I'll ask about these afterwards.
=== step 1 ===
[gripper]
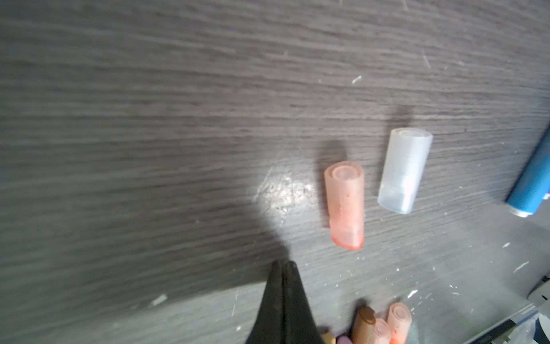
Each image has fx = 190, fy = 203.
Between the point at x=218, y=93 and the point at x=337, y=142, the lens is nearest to the point at x=218, y=93.
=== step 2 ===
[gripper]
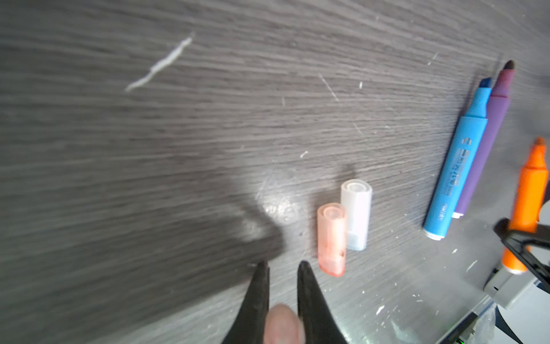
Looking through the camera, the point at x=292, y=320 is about 0.06 meters away.
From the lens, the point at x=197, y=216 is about 0.07 meters away.
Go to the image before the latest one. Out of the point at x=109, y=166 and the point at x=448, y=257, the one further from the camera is the point at x=448, y=257.
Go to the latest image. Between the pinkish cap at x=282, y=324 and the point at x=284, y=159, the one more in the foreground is the pinkish cap at x=282, y=324.
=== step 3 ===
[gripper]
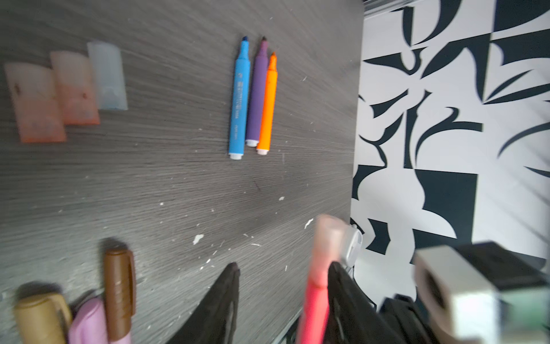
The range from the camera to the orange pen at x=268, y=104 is 0.23 meters.
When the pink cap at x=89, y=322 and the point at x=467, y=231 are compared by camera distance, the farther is the point at x=467, y=231.
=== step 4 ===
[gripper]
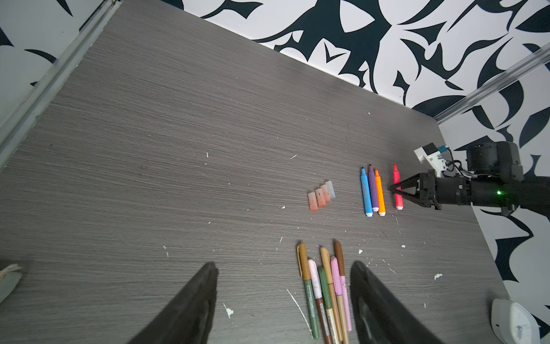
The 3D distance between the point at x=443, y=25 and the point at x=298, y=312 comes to 0.79 meters.
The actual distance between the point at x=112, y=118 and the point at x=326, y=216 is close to 0.44 meters.
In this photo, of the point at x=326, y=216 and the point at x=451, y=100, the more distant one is the point at x=451, y=100.
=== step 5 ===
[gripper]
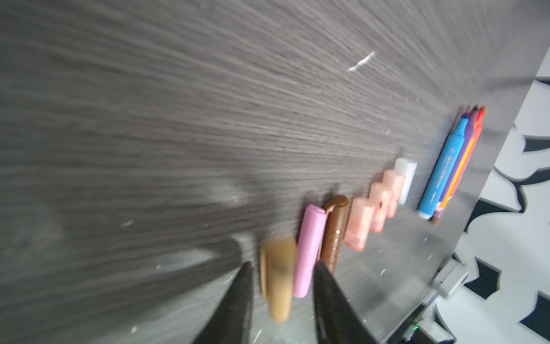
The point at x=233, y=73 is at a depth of 0.07 meters.
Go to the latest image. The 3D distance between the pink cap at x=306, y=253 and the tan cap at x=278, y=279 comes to 0.02 meters.
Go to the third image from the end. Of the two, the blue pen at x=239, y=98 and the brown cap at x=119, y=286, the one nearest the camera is the brown cap.
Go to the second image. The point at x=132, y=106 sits 0.06 meters from the camera.
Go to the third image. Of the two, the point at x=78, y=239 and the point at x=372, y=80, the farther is the point at x=372, y=80.
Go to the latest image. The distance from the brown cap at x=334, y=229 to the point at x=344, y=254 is 0.06 meters.
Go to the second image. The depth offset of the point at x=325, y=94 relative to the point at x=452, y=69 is -0.04 meters.
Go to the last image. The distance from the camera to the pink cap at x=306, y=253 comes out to 0.11 meters.
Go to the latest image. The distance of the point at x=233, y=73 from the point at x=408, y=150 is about 0.17 meters.
